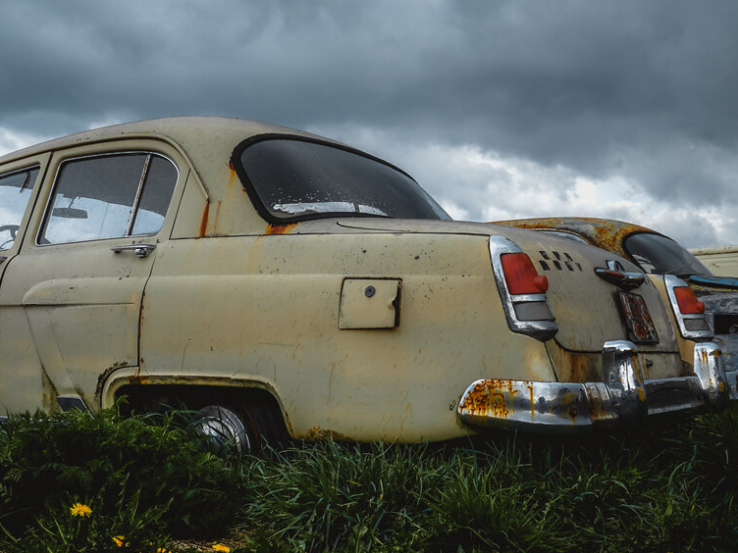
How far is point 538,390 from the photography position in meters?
2.42

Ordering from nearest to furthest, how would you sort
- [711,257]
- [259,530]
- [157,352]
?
[259,530] < [157,352] < [711,257]

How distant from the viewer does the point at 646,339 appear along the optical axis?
3.15m

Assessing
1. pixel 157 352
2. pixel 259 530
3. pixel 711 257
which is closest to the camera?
pixel 259 530

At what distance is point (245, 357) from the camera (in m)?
2.77

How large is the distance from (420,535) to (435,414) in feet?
1.24

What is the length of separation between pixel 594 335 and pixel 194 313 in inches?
57.0

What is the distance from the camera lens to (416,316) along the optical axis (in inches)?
101

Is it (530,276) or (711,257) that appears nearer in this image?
(530,276)

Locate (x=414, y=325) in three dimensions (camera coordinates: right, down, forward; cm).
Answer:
(15, 16, 257)

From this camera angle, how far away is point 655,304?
3.39m

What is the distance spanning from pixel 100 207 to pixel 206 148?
70 centimetres

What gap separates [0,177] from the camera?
4.10 m

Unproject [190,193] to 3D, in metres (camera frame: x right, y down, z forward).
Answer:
(-0.73, -0.34, 3.08)

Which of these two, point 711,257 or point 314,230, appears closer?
point 314,230

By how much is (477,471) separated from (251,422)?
86 centimetres

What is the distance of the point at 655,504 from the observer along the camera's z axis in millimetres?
2700

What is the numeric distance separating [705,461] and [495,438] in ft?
3.32

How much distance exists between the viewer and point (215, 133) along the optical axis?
3195 mm

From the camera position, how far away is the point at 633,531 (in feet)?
8.40

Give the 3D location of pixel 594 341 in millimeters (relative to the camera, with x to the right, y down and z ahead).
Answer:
(775, 224, 2744)

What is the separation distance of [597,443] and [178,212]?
183 cm
